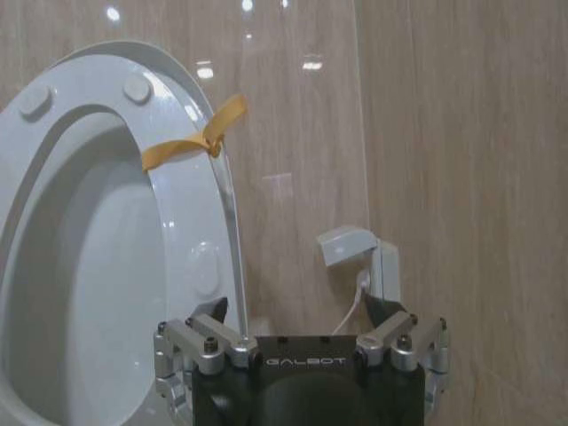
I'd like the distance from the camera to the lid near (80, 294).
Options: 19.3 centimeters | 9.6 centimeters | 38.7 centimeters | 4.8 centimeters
38.7 centimeters
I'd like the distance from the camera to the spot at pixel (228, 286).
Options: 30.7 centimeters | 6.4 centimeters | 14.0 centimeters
30.7 centimeters
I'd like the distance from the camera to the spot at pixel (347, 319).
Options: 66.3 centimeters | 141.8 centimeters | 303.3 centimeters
66.3 centimeters
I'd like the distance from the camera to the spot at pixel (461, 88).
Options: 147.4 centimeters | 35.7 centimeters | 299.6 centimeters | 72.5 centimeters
35.7 centimeters
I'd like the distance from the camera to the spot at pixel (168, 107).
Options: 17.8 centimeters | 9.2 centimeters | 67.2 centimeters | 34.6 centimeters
34.6 centimeters
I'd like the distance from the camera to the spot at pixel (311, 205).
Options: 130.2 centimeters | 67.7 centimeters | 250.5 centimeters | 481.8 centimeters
67.7 centimeters
